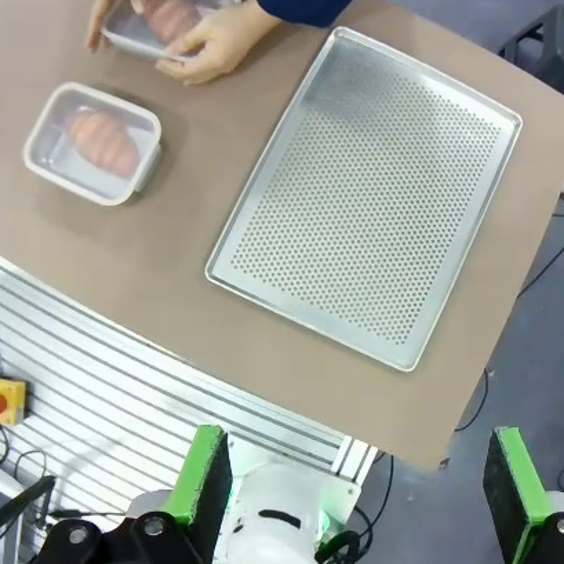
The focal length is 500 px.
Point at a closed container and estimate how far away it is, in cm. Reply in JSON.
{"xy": [95, 142], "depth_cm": 58.6}
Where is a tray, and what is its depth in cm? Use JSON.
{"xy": [371, 195], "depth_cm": 66.3}
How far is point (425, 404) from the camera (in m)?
0.674
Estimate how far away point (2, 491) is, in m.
0.672
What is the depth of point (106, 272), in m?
0.625
